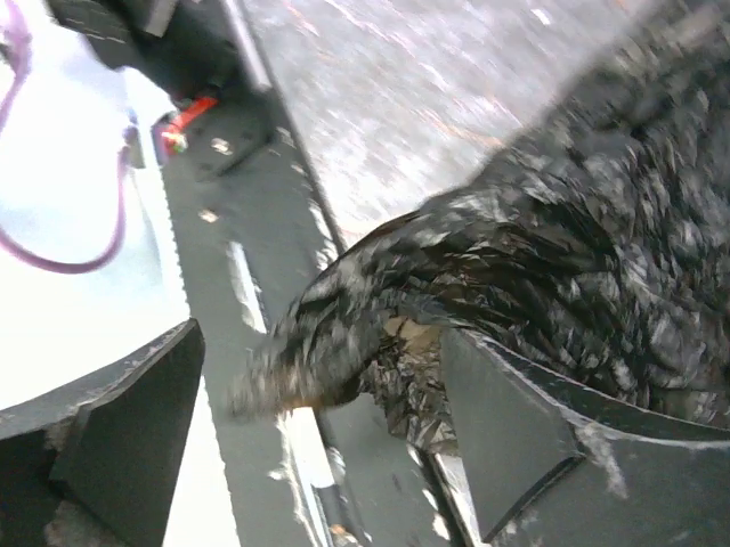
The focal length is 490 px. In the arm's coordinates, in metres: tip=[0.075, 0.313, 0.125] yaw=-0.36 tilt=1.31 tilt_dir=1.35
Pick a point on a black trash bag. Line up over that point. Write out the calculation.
Black trash bag: pixel (615, 253)
Spot straight below the gripper: (372, 355)
Gap right in the picture: about 0.084 m
Gap up in the picture: about 0.026 m
Picture right, in the arm's axes = (cos(yaw), sin(yaw)) = (cos(-0.36), sin(-0.36)) = (0.936, -0.352)
Picture up, in the arm's axes = (-sin(yaw), cos(yaw)) = (0.352, 0.936)
Move = gap right * picture right + gap up * picture up = 0.084 * (0.936, -0.352) + 0.026 * (0.352, 0.936) = (0.088, -0.005) m
New position = tip + move = (0.075, 0.313) + (0.088, -0.005) = (0.163, 0.308) m
Distance to move = sqrt(0.088^2 + (-0.005)^2) = 0.088 m
Lined up before moving (within 0.02 m)? 0.088 >= 0.02, so no
